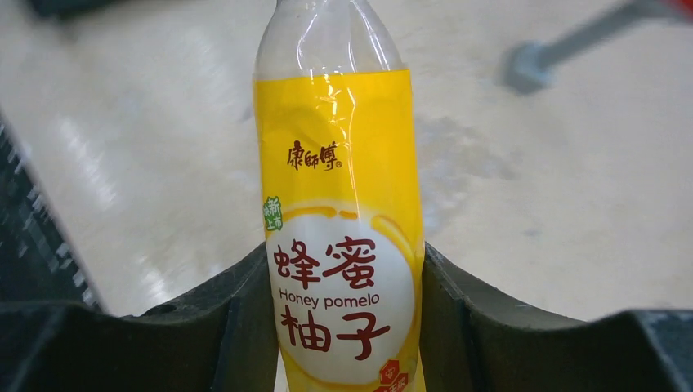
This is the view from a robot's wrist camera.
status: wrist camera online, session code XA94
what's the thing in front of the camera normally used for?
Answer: it's a bottle, normally used for holding a drink.
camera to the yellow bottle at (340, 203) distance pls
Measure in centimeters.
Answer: 9.6
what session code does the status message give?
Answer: the session code is XA94.
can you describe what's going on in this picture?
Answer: a bottle with a yellow and white label sits between two dark gripper fingers at the bottom of the view. behind it is a blurry pale surface, with dark shapes on the left and something grey and red at the top right.
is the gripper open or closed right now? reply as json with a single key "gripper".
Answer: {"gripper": "open"}
